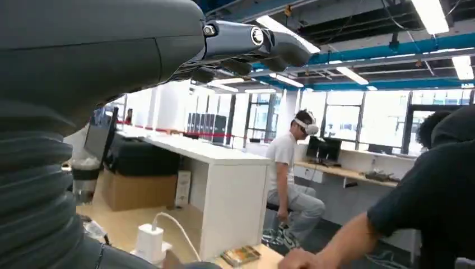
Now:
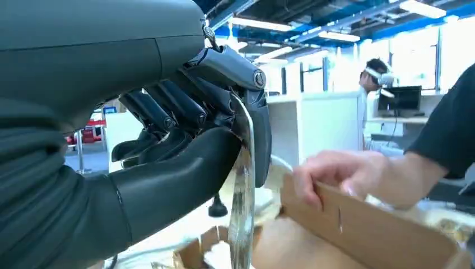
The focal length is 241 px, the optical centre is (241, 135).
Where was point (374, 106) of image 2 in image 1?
[303, 150]
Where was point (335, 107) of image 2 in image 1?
[245, 172]
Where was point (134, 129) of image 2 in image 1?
hidden
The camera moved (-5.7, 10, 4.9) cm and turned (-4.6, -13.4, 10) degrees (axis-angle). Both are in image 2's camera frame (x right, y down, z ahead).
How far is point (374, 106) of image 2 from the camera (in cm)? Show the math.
In image 1: (303, 150)
Lens distortion: small
Without the rotation = (303, 150) rotated by (4.6, 13.4, -10) degrees = (368, 114)
Disparity in y = 114 - 106 = 8 px, too small to triangulate
Depth ≈ 299.0 cm
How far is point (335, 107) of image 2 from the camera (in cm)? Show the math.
In image 1: (245, 172)
Lens distortion: small
Without the rotation = (245, 172) rotated by (4.6, 13.4, -10) degrees = (307, 147)
Disparity in y = 147 - 107 = 40 px
Pixels from centre = 147 - 135 = 12 px
Depth = (focal length · move down - pixels from centre · move ahead) / disparity = (241 · 10 - 12 · 4.9) / 40 = (2410 - 58.8) / 40 = 2351.2 / 40 = 58.8 cm
